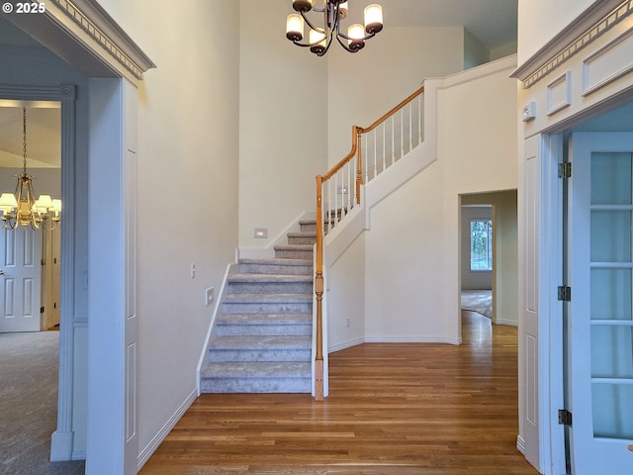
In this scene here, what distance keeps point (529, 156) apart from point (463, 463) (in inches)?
77.5

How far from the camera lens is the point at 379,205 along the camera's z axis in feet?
15.4

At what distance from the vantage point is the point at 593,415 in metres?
2.06

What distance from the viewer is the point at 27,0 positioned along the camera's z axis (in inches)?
45.9

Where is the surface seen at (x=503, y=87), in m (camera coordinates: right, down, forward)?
(2.35, -1.88, 4.26)

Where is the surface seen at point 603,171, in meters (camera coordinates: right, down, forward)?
(1.77, -0.40, 2.09)

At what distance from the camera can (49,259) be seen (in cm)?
568

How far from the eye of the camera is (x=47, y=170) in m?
5.66

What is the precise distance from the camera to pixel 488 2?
5305mm

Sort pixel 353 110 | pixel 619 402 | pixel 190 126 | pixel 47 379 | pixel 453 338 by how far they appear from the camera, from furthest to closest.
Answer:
1. pixel 353 110
2. pixel 453 338
3. pixel 47 379
4. pixel 190 126
5. pixel 619 402

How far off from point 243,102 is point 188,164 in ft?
8.17

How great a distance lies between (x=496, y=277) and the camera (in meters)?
5.97

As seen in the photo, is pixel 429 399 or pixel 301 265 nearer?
pixel 429 399

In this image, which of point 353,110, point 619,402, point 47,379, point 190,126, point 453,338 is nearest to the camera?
point 619,402

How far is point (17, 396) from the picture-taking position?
10.2ft

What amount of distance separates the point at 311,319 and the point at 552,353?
2176mm

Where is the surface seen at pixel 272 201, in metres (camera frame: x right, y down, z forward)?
(-0.66, -0.54, 5.06)

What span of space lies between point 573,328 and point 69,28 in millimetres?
2910

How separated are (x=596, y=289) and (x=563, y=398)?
0.69 meters

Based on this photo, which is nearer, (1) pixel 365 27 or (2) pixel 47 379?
(1) pixel 365 27

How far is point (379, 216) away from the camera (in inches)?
185

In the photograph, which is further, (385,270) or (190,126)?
(385,270)

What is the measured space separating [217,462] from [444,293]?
3.55 meters
